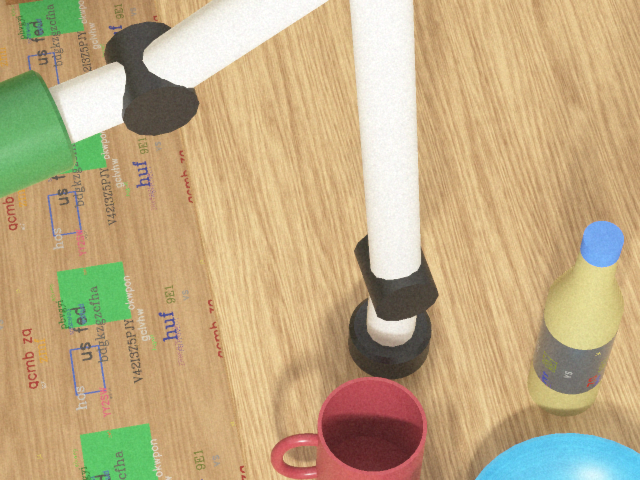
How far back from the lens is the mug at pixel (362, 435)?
approximately 150 cm
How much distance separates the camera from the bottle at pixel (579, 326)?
approximately 140 cm
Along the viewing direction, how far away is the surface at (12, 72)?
approximately 280 cm
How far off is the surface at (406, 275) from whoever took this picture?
approximately 142 cm
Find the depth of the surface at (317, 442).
approximately 141 cm
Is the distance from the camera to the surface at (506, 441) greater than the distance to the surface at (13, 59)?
no
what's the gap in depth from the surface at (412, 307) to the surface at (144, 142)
approximately 129 cm
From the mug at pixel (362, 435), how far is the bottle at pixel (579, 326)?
approximately 22 cm
